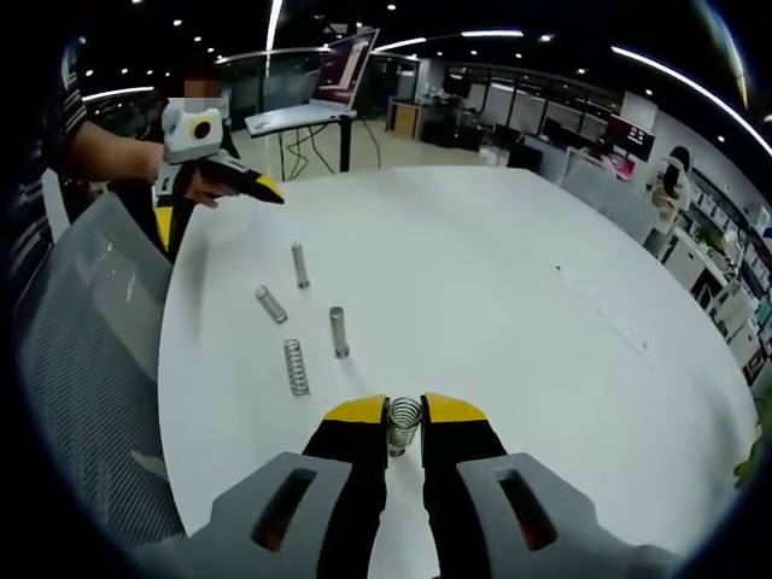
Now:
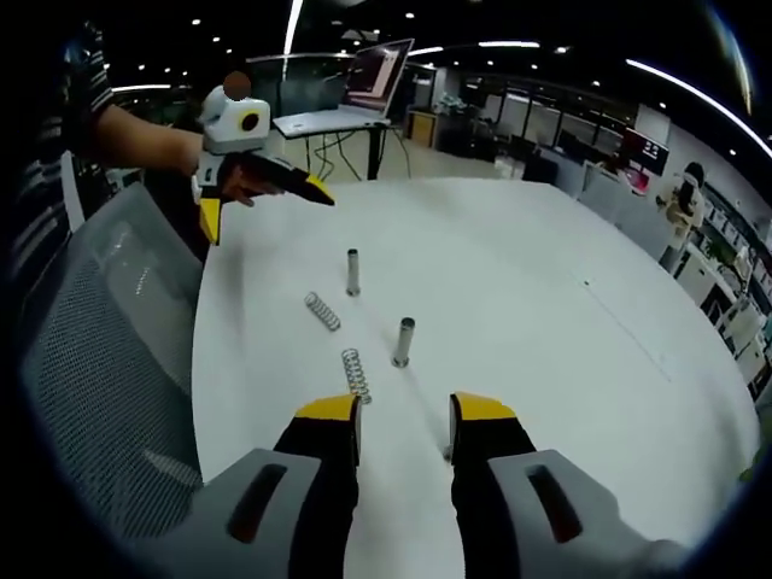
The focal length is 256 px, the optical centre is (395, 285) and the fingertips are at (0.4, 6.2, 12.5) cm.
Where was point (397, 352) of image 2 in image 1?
[335, 343]
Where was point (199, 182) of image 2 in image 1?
[157, 192]
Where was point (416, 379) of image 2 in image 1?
[357, 370]
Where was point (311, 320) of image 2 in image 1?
[261, 313]
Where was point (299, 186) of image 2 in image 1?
[252, 187]
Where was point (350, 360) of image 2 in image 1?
[291, 350]
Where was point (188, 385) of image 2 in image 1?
[157, 379]
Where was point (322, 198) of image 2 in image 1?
[273, 197]
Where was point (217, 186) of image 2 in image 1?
[174, 194]
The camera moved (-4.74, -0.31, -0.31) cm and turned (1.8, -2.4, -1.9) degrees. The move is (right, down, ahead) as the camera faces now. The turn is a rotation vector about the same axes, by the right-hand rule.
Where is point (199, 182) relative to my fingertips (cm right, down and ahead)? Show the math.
In image 1: (157, 192)
Lens distortion: too large to triangulate
Estimated depth ≈ 18.2 cm
Right of the camera ≈ -19.4 cm
Down from the camera ≈ -10.1 cm
From the fingertips = (right, down, depth) - fingertips = (-19.4, -10.1, 18.2) - (0.4, 6.2, 12.5) = (-19.8, -16.3, 5.7) cm
Between the fingers? no
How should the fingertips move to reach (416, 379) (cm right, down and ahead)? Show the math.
In image 1: (357, 370)
Lens distortion: too large to triangulate
Estimated depth ≈ 22.1 cm
Right of the camera ≈ 1.9 cm
Down from the camera ≈ 8.6 cm
From the fingertips = (right, down, depth) - fingertips = (1.9, 8.6, 22.1) - (0.4, 6.2, 12.5) = (1.5, 2.4, 9.6) cm
Between the fingers? no
